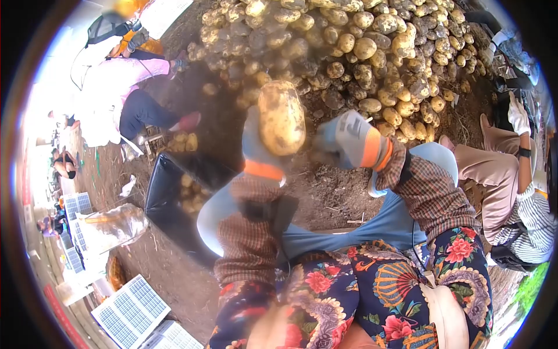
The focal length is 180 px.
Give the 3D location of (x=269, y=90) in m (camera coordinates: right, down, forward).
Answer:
(-0.032, -0.142, 0.263)

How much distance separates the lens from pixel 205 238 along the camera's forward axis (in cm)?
37.9

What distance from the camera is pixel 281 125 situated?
0.276m

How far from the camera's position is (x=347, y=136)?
0.264 meters

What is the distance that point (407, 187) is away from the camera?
0.270 metres

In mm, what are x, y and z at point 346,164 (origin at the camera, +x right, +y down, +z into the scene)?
(95, -23, 282)

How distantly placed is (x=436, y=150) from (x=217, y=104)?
95.1cm

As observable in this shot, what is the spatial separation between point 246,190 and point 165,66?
36.13 inches

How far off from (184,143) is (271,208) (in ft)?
2.480

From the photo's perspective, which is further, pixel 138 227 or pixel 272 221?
pixel 138 227

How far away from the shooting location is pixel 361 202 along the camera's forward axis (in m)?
0.755

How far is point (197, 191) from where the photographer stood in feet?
2.612

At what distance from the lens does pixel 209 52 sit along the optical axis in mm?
694

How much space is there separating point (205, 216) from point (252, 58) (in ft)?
2.177

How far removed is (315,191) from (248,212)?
1.641 ft

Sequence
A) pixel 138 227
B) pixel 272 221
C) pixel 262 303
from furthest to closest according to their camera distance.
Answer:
pixel 138 227, pixel 272 221, pixel 262 303

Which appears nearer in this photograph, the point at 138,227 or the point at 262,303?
the point at 262,303

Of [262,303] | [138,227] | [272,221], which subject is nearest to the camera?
[262,303]

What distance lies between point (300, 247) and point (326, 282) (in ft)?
0.598

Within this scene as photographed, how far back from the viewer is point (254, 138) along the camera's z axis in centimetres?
29.3

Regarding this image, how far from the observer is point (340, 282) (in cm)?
23.4

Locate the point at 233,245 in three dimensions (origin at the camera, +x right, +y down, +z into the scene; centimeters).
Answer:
(-10.1, 12.0, 29.6)
